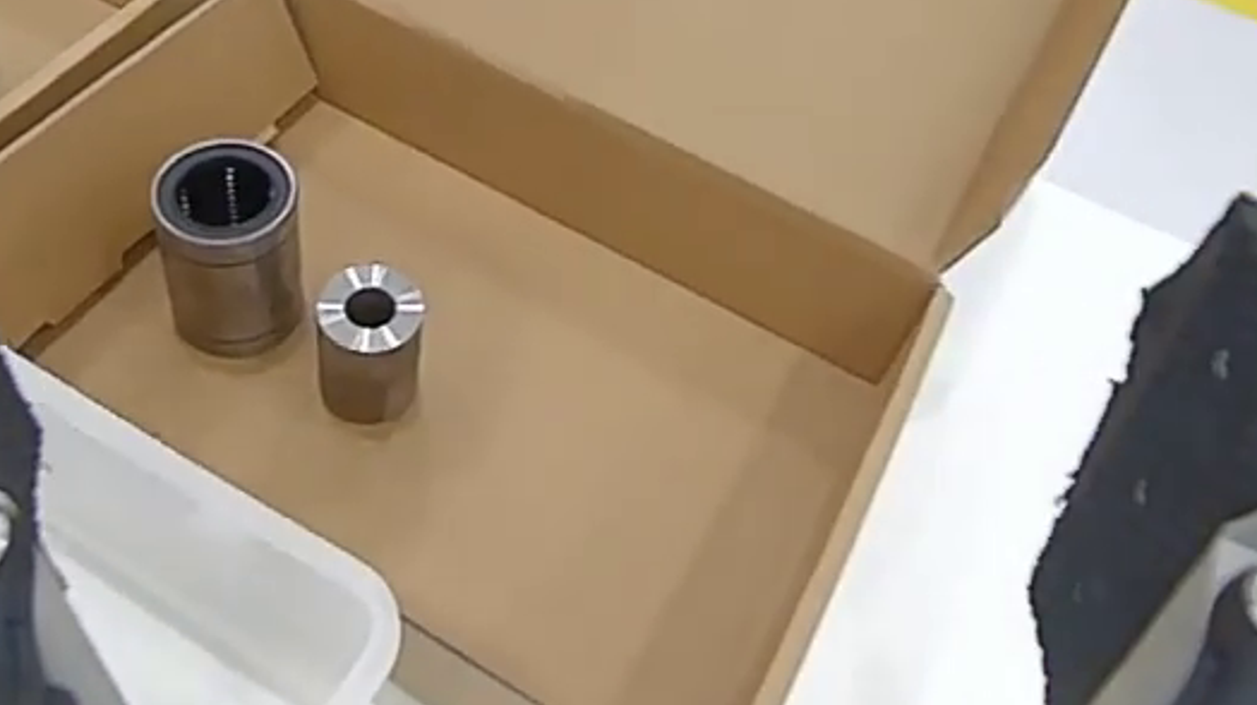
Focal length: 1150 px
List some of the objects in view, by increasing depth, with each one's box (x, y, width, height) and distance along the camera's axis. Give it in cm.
- metal cylinder: [314, 261, 113, 166]; 41.3 cm
- metal cylinder: [151, 139, 151, 218]; 43.0 cm

